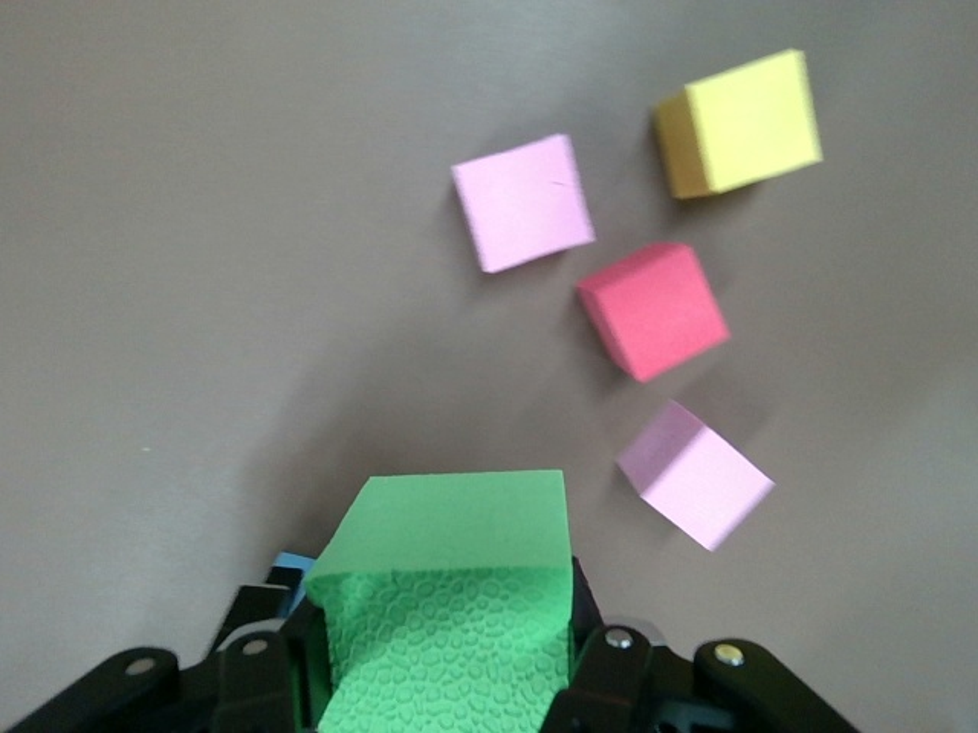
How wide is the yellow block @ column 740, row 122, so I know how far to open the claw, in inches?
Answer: Probably around 2.5 inches.
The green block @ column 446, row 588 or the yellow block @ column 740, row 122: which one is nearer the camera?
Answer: The green block is the nearer one.
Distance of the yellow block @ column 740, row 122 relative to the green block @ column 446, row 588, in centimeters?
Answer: My estimate is 30.5 centimeters.
